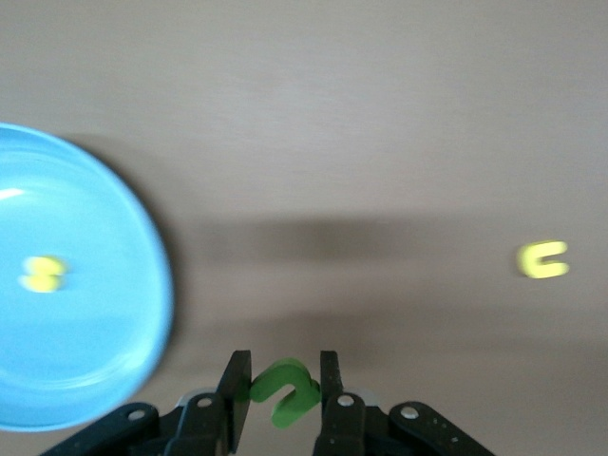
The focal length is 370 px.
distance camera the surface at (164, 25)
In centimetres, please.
22.3
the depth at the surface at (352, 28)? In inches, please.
8.7
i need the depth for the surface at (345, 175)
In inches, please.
9.3
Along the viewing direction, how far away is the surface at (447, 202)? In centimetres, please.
23.8
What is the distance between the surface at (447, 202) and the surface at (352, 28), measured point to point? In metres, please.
0.123
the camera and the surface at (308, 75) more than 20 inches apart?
No.
